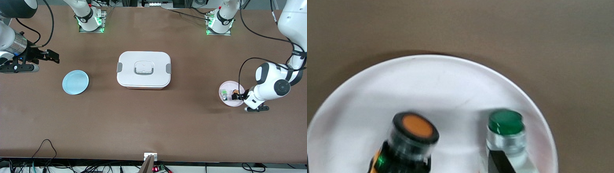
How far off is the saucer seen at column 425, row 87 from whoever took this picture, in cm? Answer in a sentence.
It's 21.6 cm away.
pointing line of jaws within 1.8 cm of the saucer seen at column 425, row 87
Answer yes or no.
No
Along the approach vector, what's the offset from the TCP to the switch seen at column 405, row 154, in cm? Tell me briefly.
3.2 cm forward.
